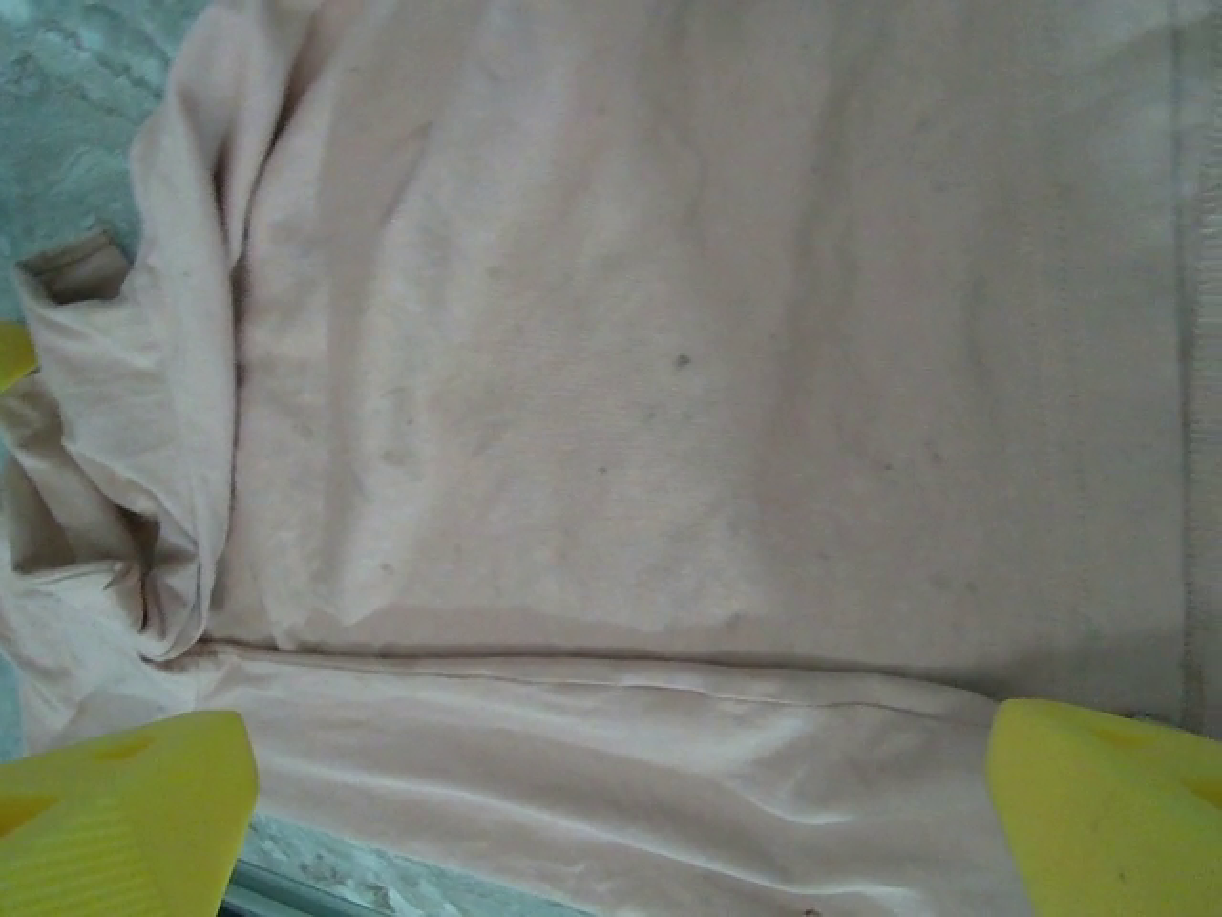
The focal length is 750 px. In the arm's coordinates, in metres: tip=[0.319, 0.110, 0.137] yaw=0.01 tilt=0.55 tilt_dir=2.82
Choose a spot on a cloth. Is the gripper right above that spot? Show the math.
Cloth: pixel (587, 400)
Going straight down, the gripper lands at: (849, 481)
Gap right in the picture ≈ -0.079 m
Gap up in the picture ≈ 0.016 m
Picture right, in the arm's axes = (cos(yaw), sin(yaw)) = (cos(0.01), sin(0.01)) = (1.000, 0.010)
Picture up, in the arm's axes = (-sin(yaw), cos(yaw)) = (-0.010, 1.000)
Move = gap right × picture right + gap up × picture up = -0.079 × (1.000, 0.010) + 0.016 × (-0.010, 1.000) = (-0.079, 0.015) m
New position = tip + move = (0.319, 0.110) + (-0.079, 0.015) = (0.240, 0.125) m
Distance to move = √((-0.079)² + 0.015²) = 0.080 m
Lined up (within 0.02 m)? 0.080 ≥ 0.02, so no
